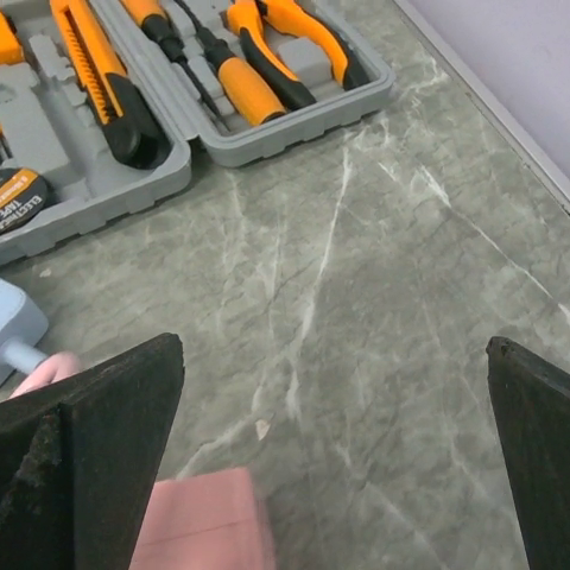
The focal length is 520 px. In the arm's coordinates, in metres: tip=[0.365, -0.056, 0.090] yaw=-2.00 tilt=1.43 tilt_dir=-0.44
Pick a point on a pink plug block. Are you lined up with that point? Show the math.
Pink plug block: pixel (202, 523)
Going straight down, the gripper lands at: (336, 430)
Gap right in the image ≈ -0.037 m
Gap up in the image ≈ -0.043 m
Image right, in the arm's axes = (cos(yaw), sin(yaw)) = (cos(-2.00), sin(-2.00)) = (-0.416, -0.909)
Image up, in the arm's axes = (-sin(yaw), cos(yaw)) = (0.909, -0.416)
Move = gap right × image right + gap up × image up = -0.037 × (-0.416, -0.909) + (-0.043) × (0.909, -0.416) = (-0.024, 0.052) m
Goal = tip + move = (0.365, -0.056) + (-0.024, 0.052) = (0.341, -0.004) m
Length of the move = √((-0.024)² + 0.052²) = 0.057 m
Lined up (within 0.02 m)? 0.057 ≥ 0.02, so no
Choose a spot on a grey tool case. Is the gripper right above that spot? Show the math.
Grey tool case: pixel (114, 96)
Going straight down, the gripper lands at: (336, 430)
Gap right in the image ≈ -0.123 m
Gap up in the image ≈ 0.167 m
Image right, in the arm's axes = (cos(yaw), sin(yaw)) = (cos(-2.00), sin(-2.00)) = (-0.416, -0.909)
Image up, in the arm's axes = (-sin(yaw), cos(yaw)) = (0.909, -0.416)
Move = gap right × image right + gap up × image up = -0.123 × (-0.416, -0.909) + 0.167 × (0.909, -0.416) = (0.203, 0.042) m
Goal = tip + move = (0.365, -0.056) + (0.203, 0.042) = (0.568, -0.014) m
Length of the move = √(0.203² + 0.042²) = 0.207 m
Lined up (within 0.02 m)? 0.207 ≥ 0.02, so no
